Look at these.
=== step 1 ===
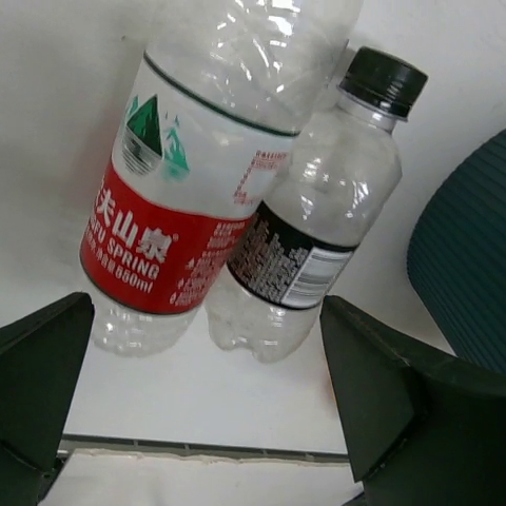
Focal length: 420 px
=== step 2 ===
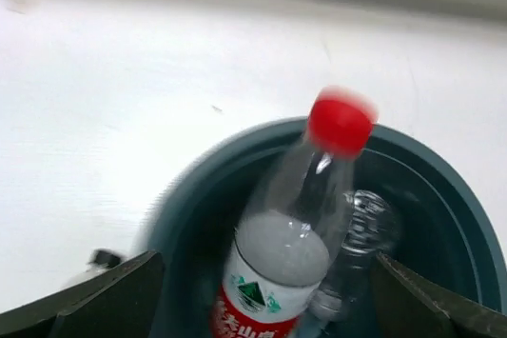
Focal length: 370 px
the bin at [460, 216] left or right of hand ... Right.
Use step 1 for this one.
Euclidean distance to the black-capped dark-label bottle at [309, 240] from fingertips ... 2.2 inches.
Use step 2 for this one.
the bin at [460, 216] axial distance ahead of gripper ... 2.9 inches.
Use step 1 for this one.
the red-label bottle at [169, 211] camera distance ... 5.8 inches.
